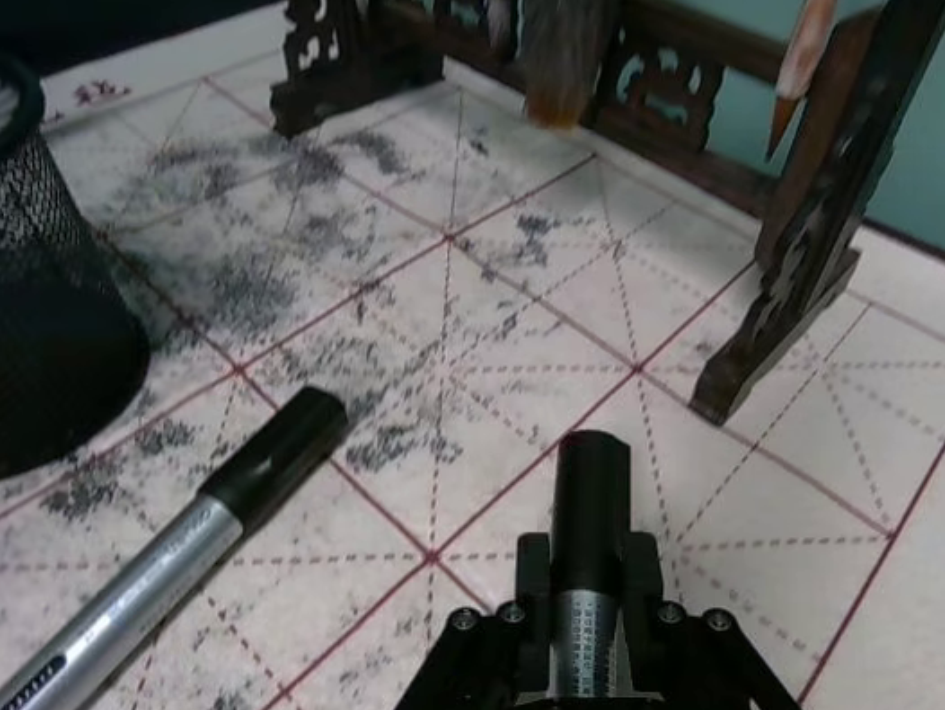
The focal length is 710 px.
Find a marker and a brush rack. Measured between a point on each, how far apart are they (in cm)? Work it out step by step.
Marker: pixel (243, 493), depth ~ 19.8 cm
Brush rack: pixel (347, 60), depth ~ 35.0 cm
Offset in the image plane ~ 18.1 cm
Depth offset = 35.0 - 19.8 = 15.2 cm
Total distance = sqrt(offset in the image plane**2 + depth offset**2) = sqrt(18.1**2 + 15.2**2) = 23.6 cm
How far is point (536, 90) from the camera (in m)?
0.25
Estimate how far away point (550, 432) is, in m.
0.24
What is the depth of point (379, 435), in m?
0.23
